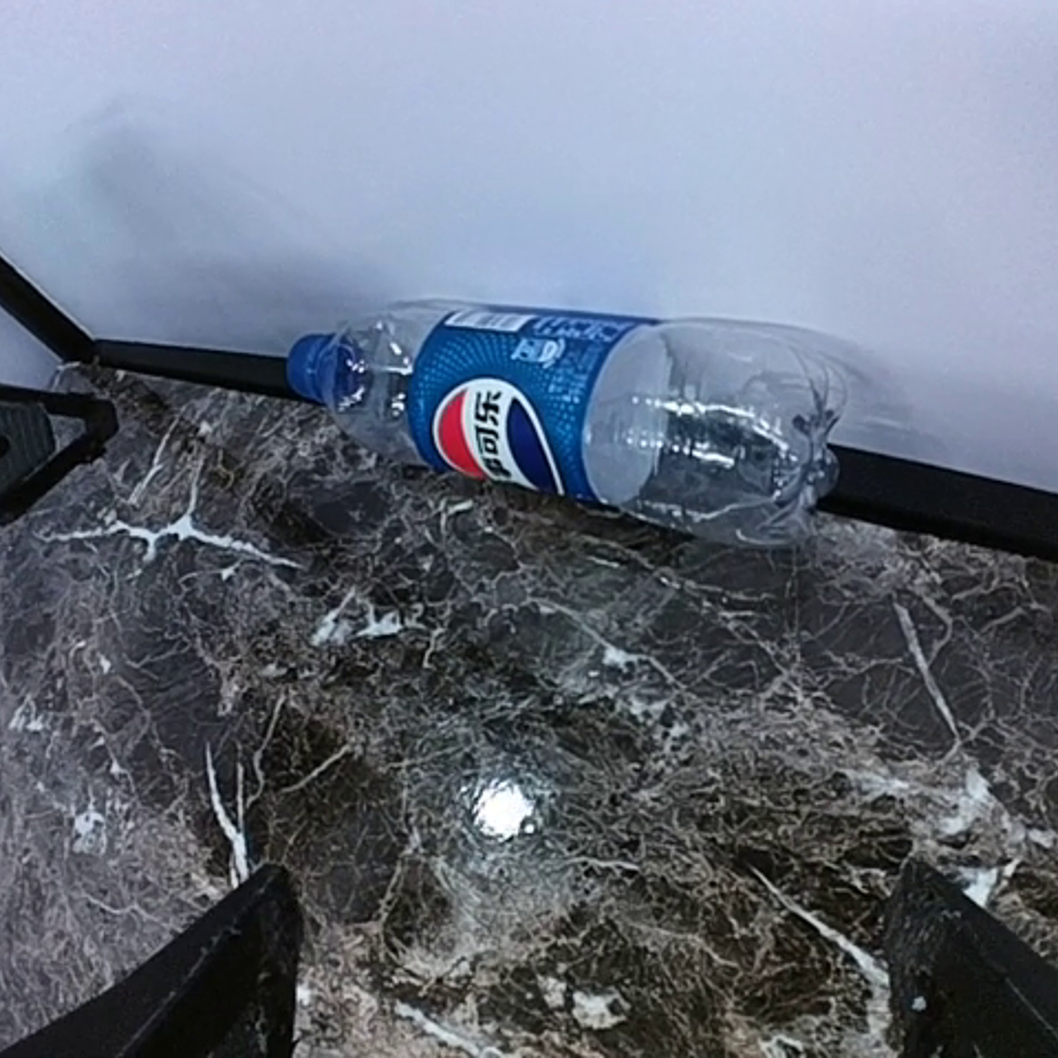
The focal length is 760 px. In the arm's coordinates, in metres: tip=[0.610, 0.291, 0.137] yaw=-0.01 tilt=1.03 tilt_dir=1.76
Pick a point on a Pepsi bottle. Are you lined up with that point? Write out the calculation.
Pepsi bottle: at (691, 424)
Going straight down, the gripper lands at: (732, 928)
Offset right in the picture ≈ 0.009 m (measured in the arm's xy plane; from this camera angle, the point appears left of the landing spot)
Offset up in the picture ≈ 0.130 m
Picture right, in the arm's axes = (cos(yaw), sin(yaw)) = (cos(-0.01), sin(-0.01)) = (1.000, -0.010)
Picture up, in the arm's axes = (-sin(yaw), cos(yaw)) = (0.010, 1.000)
Move = offset right × picture right + offset up × picture up = 0.009 × (1.000, -0.010) + 0.130 × (0.010, 1.000) = (0.010, 0.130) m
Goal = tip + move = (0.610, 0.291) + (0.010, 0.130) = (0.620, 0.421) m
Length of the move = √(0.010² + 0.130²) = 0.130 m
Lined up (within 0.02 m)? 0.130 ≥ 0.02, so no
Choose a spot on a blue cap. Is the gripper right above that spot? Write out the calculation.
Blue cap: at (314, 351)
Going straight down, the gripper lands at: (732, 928)
Offset right in the picture ≈ -0.148 m
Offset up in the picture ≈ 0.222 m
Picture right, in the arm's axes = (cos(yaw), sin(yaw)) = (cos(-0.01), sin(-0.01)) = (1.000, -0.010)
Picture up, in the arm's axes = (-sin(yaw), cos(yaw)) = (0.010, 1.000)
Move = offset right × picture right + offset up × picture up = -0.148 × (1.000, -0.010) + 0.222 × (0.010, 1.000) = (-0.146, 0.223) m
Goal = tip + move = (0.610, 0.291) + (-0.146, 0.223) = (0.464, 0.514) m
Length of the move = √((-0.146)² + 0.223²) = 0.267 m
Lined up (within 0.02 m)? 0.267 ≥ 0.02, so no
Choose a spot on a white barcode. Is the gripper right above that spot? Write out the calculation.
White barcode: at (481, 320)
Going straight down, the gripper lands at: (732, 928)
Offset right in the picture ≈ -0.060 m
Offset up in the picture ≈ 0.195 m
Picture right, in the arm's axes = (cos(yaw), sin(yaw)) = (cos(-0.01), sin(-0.01)) = (1.000, -0.010)
Picture up, in the arm's axes = (-sin(yaw), cos(yaw)) = (0.010, 1.000)
Move = offset right × picture right + offset up × picture up = -0.060 × (1.000, -0.010) + 0.195 × (0.010, 1.000) = (-0.058, 0.196) m
Goal = tip + move = (0.610, 0.291) + (-0.058, 0.196) = (0.552, 0.487) m
Length of the move = √((-0.058)² + 0.196²) = 0.204 m
Lined up (within 0.02 m)? 0.204 ≥ 0.02, so no
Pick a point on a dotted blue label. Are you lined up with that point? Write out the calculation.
Dotted blue label: at (505, 375)
Going straight down, the gripper lands at: (732, 928)
Offset right in the picture ≈ -0.048 m
Offset up in the picture ≈ 0.164 m
Picture right, in the arm's axes = (cos(yaw), sin(yaw)) = (cos(-0.01), sin(-0.01)) = (1.000, -0.010)
Picture up, in the arm's axes = (-sin(yaw), cos(yaw)) = (0.010, 1.000)
Move = offset right × picture right + offset up × picture up = -0.048 × (1.000, -0.010) + 0.164 × (0.010, 1.000) = (-0.046, 0.164) m
Goal = tip + move = (0.610, 0.291) + (-0.046, 0.164) = (0.564, 0.455) m
Length of the move = √((-0.046)² + 0.164²) = 0.170 m
Lined up (within 0.02 m)? 0.170 ≥ 0.02, so no
